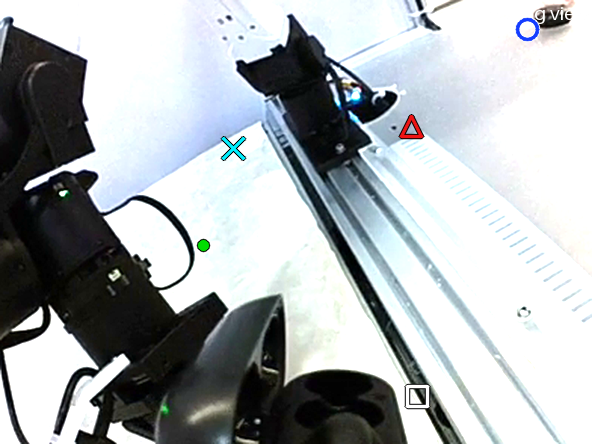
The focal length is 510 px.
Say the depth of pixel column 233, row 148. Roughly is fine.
About 73 centimeters.
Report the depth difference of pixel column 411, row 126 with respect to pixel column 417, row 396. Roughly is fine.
About 26 centimeters.
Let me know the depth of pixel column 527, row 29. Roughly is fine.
About 63 centimeters.
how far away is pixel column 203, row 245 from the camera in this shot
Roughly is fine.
About 56 centimeters.
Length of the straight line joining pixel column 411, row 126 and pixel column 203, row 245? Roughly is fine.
About 27 centimeters.
